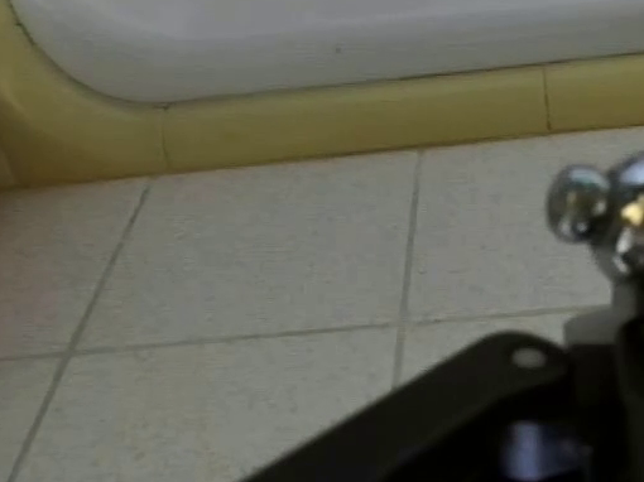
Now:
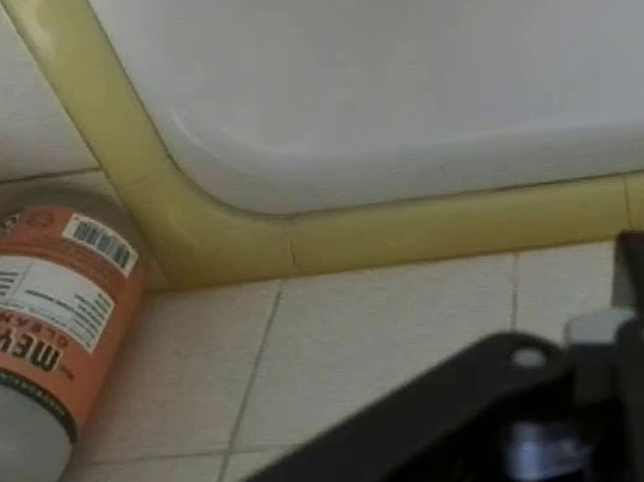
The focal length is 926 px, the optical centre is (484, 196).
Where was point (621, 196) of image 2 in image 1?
[540, 88]
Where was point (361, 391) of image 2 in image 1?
[233, 289]
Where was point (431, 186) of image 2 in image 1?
[327, 74]
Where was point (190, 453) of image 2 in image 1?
[22, 356]
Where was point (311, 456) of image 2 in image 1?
on the gripper
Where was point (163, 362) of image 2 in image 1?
[2, 261]
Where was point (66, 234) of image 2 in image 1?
out of view
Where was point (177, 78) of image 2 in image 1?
out of view
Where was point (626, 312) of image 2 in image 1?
on the gripper
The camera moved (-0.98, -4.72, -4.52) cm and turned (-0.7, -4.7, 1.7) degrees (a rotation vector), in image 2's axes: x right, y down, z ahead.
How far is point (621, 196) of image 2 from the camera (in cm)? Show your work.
Match in image 1: (540, 88)
Lens distortion: small
Without the rotation = (540, 88) rotated by (0.7, 4.7, -1.7) degrees = (613, 73)
Parallax in y = 73 - 196 = -123 px
Pixels from centre = 73 - 196 = -123 px
Depth = (focal length * move down - pixels from centre * move ahead) / parallax = (926 * (-4.72) - (-123) * (-4.52)) / (-123) = (-4370.72 - 555.96) / (-123) = -4926.68 / (-123) = 40.1 cm
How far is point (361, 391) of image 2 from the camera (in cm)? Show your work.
Match in image 1: (233, 289)
Lens distortion: small
Without the rotation = (233, 289) rotated by (0.7, 4.7, -1.7) degrees = (316, 282)
Parallax in y = 282 - 391 = -109 px
Pixels from centre = 282 - 196 = 86 px
Depth = (focal length * move down - pixels from centre * move ahead) / parallax = (926 * (-4.72) - 86 * (-4.52)) / (-109) = (-4370.72 - (-388.72)) / (-109) = -3982 / (-109) = 36.5 cm
